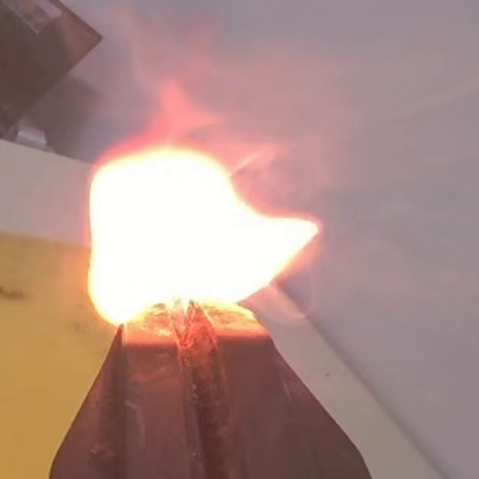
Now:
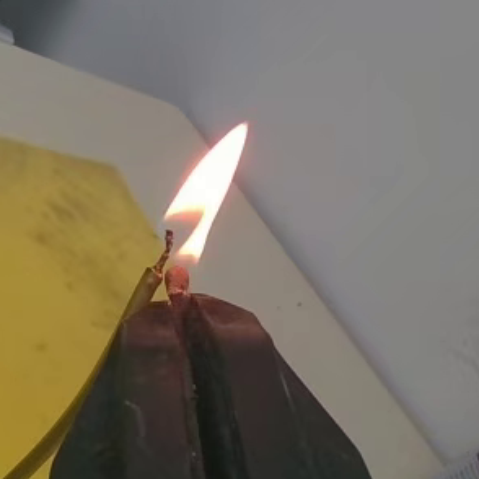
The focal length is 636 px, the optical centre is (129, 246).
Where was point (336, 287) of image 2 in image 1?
[363, 356]
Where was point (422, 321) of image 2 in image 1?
[449, 385]
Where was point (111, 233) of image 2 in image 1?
hidden
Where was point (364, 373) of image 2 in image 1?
[396, 440]
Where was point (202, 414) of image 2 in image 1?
on the gripper
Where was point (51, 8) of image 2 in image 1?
[79, 110]
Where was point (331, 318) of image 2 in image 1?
[360, 387]
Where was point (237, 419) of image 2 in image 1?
on the gripper
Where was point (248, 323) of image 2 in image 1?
on the gripper
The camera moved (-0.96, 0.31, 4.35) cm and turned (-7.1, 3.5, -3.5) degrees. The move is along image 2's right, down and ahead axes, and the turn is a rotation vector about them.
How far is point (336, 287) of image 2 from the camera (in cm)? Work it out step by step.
In image 1: (363, 356)
Lens distortion: small
Corrected for the turn = (363, 356) rotated by (7.1, -3.5, 3.5) degrees = (312, 287)
Shift in x = 312 - 336 = -24 px
Pixels from centre = 312 - 129 = 183 px
Depth = (focal length · move right - pixels from centre · move ahead) / shift = (636 · (-0.96) - 183 · 4.35) / (-24) = (-610.56 - 796.05) / (-24) = -1406.61 / (-24) = 58.6 cm
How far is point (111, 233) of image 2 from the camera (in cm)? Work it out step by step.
In image 1: hidden, so can't triangulate
Estimated depth ≈ 43.7 cm
